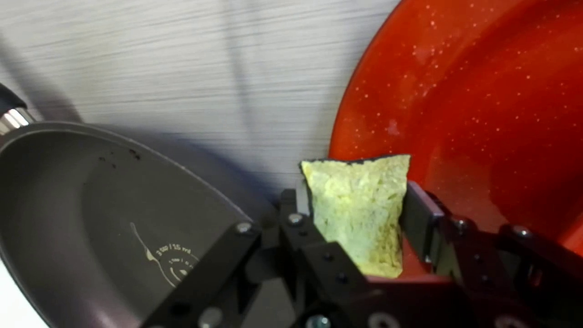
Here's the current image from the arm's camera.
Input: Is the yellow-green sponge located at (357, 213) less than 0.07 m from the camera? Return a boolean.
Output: false
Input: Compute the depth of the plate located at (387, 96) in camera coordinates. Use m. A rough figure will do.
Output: about 0.15 m
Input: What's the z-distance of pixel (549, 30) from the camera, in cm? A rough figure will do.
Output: about 13 cm
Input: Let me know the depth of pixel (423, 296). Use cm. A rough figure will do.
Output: about 9 cm
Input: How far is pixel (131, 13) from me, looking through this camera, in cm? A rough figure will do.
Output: about 20 cm
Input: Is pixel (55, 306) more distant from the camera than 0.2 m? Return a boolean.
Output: true
